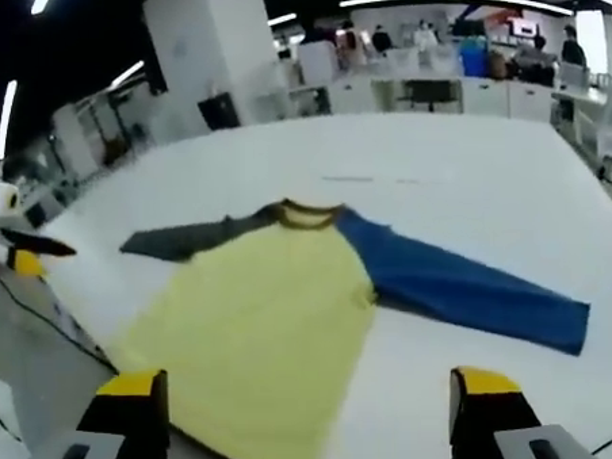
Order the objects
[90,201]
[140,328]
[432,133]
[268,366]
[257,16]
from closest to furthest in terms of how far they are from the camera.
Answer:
1. [268,366]
2. [140,328]
3. [432,133]
4. [90,201]
5. [257,16]

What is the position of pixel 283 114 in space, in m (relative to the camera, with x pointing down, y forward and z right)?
(-1.442, 3.387, -0.279)

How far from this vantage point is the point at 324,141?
0.925m

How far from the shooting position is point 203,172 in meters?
0.968

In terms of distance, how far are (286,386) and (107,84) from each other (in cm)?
698.1

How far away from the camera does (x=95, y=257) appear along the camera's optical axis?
2.151 feet

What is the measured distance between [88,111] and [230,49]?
4.546 m

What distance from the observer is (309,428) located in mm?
233

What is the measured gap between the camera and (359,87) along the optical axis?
7.489ft

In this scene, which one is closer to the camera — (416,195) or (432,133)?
(416,195)

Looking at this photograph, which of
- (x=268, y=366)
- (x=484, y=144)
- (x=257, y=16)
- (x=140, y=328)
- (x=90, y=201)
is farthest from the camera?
(x=257, y=16)

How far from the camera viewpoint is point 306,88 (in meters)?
2.519

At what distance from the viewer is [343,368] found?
11.19 inches

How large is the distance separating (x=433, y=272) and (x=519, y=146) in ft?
1.988

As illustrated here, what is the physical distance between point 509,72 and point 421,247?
2.366m

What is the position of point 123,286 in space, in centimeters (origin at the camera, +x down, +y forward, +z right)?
(11.4, 51.1, -38.5)

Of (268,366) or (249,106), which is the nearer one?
(268,366)

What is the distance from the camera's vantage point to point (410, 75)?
2069mm

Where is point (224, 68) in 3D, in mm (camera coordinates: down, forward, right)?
(-1719, 2618, -862)

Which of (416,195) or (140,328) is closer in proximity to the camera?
(140,328)

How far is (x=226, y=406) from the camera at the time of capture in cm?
26.9

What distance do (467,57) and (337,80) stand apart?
1.188m

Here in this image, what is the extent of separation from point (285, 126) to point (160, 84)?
9.484 ft
